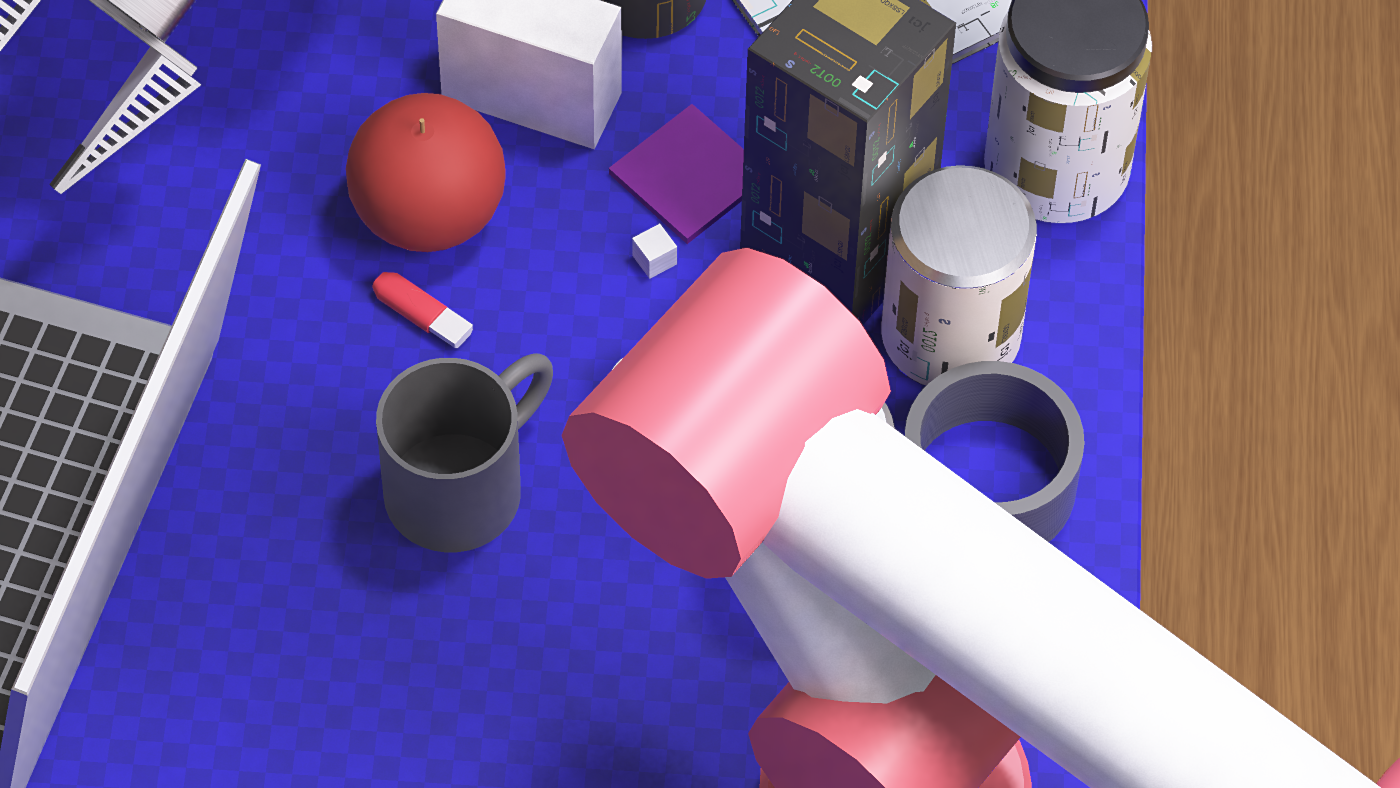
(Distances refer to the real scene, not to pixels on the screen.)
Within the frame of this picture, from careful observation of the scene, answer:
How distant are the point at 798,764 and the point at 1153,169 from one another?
1.176 m

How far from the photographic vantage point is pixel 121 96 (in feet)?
7.442

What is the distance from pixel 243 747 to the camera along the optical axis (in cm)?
218.8

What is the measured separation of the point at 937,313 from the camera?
223.2 cm

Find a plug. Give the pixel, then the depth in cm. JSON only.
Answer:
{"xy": [421, 308], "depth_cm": 230.7}

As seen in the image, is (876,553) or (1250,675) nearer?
(876,553)

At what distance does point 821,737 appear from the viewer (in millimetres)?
2017

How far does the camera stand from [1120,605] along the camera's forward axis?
6.474 feet

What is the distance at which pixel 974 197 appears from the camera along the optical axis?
2.230 meters

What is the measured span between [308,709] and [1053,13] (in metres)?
0.522

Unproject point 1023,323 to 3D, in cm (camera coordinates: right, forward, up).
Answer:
(17.0, 229.6, 3.7)

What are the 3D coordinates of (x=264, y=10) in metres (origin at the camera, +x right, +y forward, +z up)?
(-0.241, 2.419, 0.212)

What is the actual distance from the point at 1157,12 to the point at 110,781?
51.44 inches

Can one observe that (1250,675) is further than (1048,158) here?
Yes

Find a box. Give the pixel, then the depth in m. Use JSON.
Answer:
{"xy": [841, 135], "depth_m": 2.163}

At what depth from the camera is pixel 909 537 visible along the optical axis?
194.3 cm

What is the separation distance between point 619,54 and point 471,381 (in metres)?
0.231

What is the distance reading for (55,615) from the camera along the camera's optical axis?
79.04 inches
